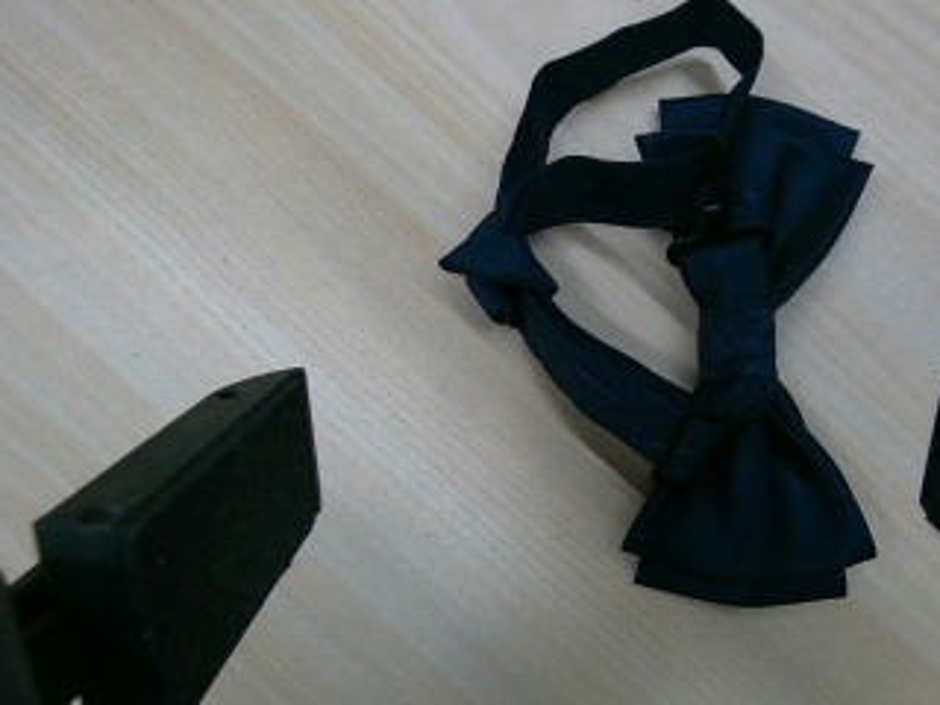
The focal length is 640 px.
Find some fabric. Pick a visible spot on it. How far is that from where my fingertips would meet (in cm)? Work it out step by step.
Where the fingertips would meet: at (613, 389), depth ≈ 11.2 cm
Fabric: at (747, 536), depth ≈ 14.5 cm
Forward = object depth - fingertip depth = 14.5 - 11.2 = 3.3 cm
Right of the fingertips ≈ 3.3 cm
Down from the fingertips ≈ 3.5 cm
Straight-line distance = sqrt(forward^2 + right^2 + down^2) = sqrt(3.3^2 + 3.3^2 + 3.5^2) = 5.8 cm
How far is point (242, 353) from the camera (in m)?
0.161
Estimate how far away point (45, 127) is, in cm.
16.6
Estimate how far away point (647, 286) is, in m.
0.158
